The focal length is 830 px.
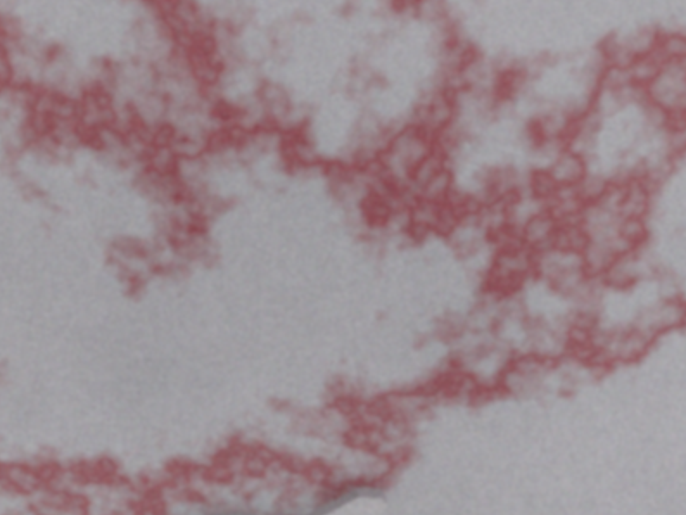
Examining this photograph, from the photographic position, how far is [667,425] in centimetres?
13.4

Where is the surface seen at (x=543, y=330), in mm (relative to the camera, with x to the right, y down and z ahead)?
(30, 11, 125)

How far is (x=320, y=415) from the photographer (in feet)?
0.43

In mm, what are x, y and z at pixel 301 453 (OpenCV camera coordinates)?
(-7, 32, 134)

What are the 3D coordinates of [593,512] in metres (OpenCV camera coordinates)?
(0.043, 0.044, 0.141)

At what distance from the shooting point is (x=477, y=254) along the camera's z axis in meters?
0.12

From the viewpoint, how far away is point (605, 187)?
0.12 metres

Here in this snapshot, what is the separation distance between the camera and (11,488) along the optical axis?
0.443 feet

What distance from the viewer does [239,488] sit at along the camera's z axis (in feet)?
0.45

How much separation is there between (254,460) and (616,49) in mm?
82

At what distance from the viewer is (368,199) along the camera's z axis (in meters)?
0.12

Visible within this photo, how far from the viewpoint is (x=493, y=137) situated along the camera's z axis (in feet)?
0.37

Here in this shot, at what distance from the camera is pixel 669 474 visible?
0.453ft
